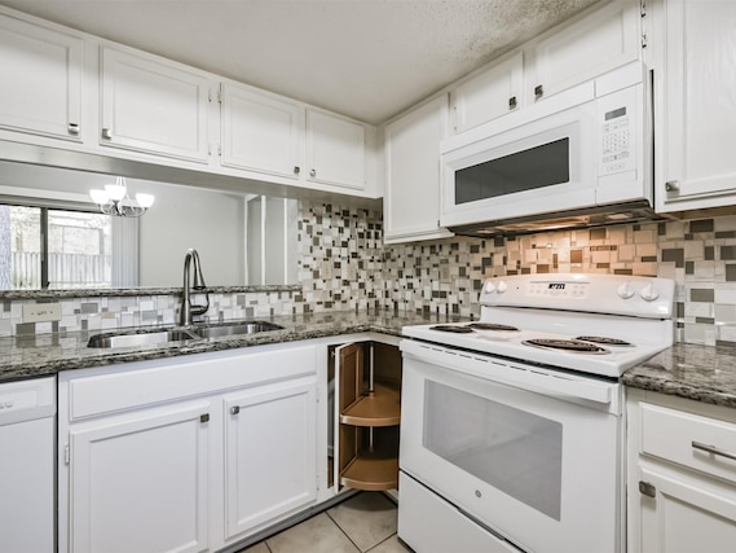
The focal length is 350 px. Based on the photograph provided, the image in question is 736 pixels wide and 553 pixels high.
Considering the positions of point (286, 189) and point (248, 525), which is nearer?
point (248, 525)

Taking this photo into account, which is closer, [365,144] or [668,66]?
[668,66]

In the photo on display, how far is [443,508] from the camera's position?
1.35 m

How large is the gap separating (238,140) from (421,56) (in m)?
0.94

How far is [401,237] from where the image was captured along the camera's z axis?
6.83ft

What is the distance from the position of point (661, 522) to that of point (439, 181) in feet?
4.91

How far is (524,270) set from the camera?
180 centimetres

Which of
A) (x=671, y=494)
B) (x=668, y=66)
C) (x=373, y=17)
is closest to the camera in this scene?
(x=671, y=494)

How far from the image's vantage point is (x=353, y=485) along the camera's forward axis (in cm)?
168

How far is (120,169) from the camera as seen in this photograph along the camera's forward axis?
1624 mm

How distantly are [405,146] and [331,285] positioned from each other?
39.3 inches

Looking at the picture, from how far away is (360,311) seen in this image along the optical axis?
2.49m

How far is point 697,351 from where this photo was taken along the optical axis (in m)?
1.21

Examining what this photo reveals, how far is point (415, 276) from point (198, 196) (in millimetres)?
1432

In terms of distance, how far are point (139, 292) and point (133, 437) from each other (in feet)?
2.54

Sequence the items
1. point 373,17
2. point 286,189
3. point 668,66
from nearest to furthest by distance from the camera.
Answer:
point 668,66
point 373,17
point 286,189

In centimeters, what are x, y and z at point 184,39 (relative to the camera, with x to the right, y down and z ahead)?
(-76, -98, 143)

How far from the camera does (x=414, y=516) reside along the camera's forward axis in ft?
4.82

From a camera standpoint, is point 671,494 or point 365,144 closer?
point 671,494

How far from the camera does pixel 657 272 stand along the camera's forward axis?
1380mm

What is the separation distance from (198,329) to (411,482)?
124 cm

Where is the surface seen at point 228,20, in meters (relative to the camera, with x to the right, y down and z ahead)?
(-0.54, -0.98, 1.34)

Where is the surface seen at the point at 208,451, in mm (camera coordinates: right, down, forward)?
(-615, 672, 1340)
